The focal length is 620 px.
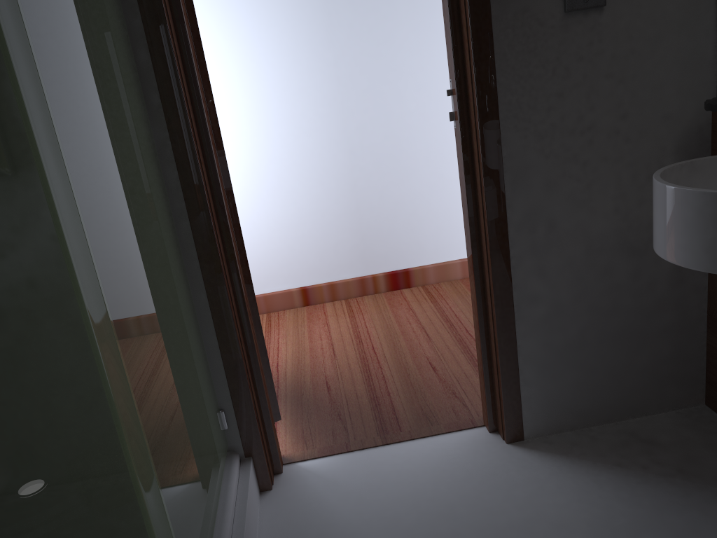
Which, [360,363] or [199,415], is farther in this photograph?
[360,363]

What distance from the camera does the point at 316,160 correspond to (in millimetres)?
3221

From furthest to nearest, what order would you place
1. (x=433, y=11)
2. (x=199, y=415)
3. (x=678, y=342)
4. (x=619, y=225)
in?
(x=433, y=11), (x=678, y=342), (x=619, y=225), (x=199, y=415)

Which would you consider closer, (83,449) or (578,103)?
(83,449)

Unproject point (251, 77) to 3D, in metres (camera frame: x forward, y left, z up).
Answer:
(3.07, 0.53, 0.95)

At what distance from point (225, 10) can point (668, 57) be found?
2.07 m

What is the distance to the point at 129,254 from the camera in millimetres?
1209

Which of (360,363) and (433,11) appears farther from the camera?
(433,11)

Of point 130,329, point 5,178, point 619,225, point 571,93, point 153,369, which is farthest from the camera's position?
point 619,225

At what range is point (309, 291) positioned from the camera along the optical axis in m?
3.40

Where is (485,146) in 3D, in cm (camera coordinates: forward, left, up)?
(169, -35, 33)

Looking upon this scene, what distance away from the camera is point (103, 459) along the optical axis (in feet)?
3.32

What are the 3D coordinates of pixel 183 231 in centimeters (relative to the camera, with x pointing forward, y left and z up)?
(167, 47, 10)

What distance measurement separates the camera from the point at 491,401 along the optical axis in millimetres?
2008

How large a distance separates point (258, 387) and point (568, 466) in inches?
37.5

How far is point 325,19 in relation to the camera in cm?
303

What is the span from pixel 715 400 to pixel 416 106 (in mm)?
1947

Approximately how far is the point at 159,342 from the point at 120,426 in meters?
0.33

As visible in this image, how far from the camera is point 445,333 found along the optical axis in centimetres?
282

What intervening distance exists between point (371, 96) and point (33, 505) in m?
2.56

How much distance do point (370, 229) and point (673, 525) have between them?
2.13 metres

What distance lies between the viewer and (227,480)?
1722 mm

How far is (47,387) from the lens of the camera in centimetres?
97
